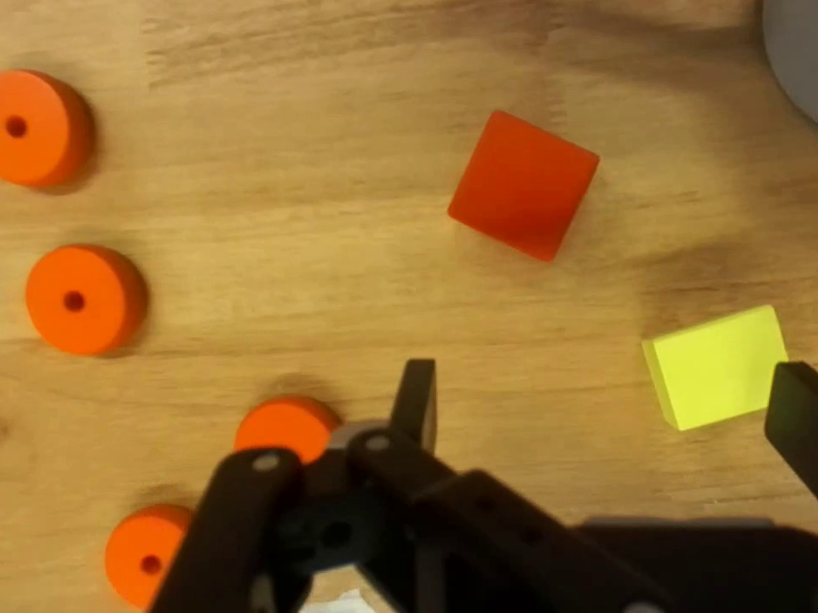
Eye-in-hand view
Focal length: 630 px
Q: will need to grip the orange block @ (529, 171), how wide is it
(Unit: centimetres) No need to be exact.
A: About 3 centimetres.
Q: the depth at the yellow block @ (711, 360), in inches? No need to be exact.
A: About 7 inches.
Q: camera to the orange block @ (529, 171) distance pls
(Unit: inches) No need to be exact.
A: About 7 inches.
